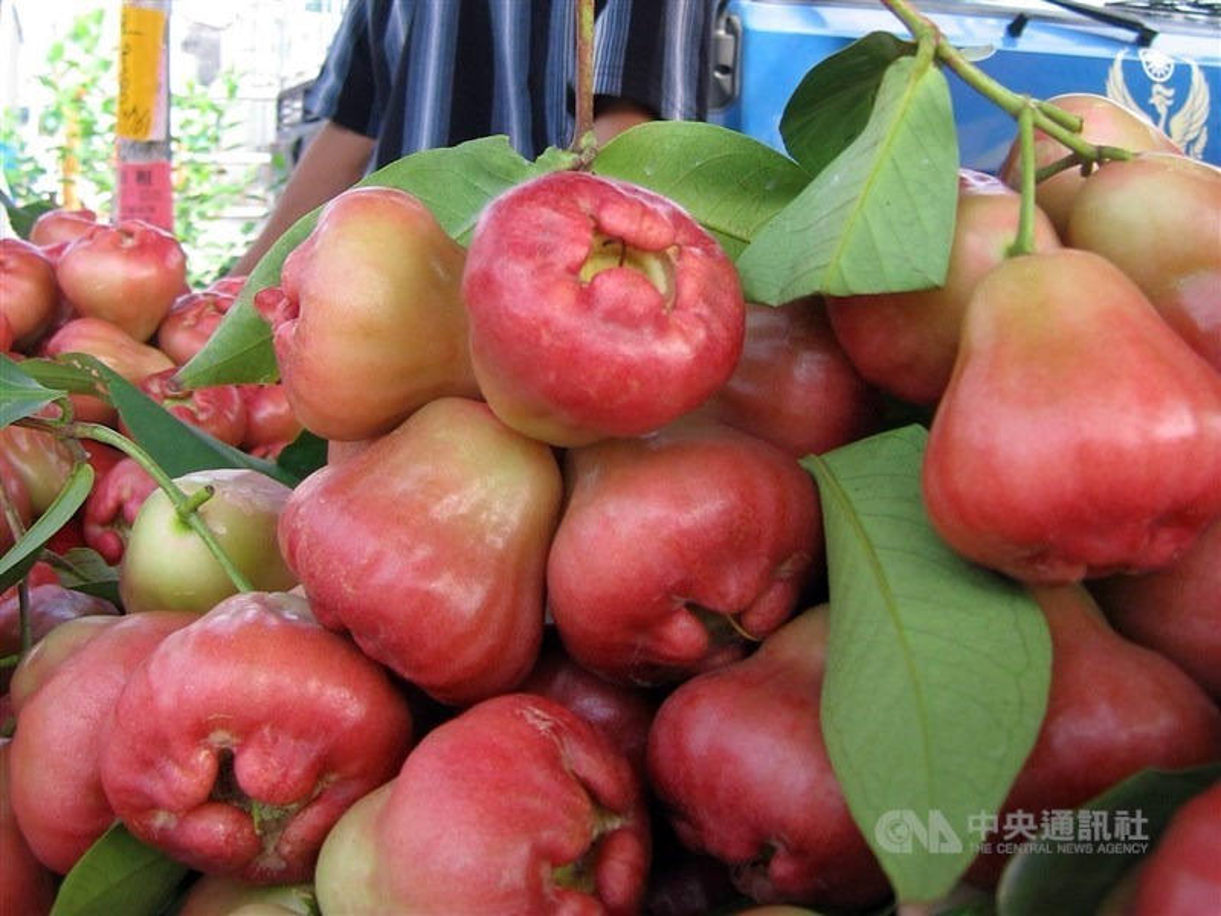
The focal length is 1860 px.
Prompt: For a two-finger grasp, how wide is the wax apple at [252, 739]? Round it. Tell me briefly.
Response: Probably around 7 centimeters.

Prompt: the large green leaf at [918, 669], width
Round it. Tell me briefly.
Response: 5 centimeters, roughly.

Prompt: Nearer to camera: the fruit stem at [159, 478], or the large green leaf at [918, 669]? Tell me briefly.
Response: Should be the large green leaf.

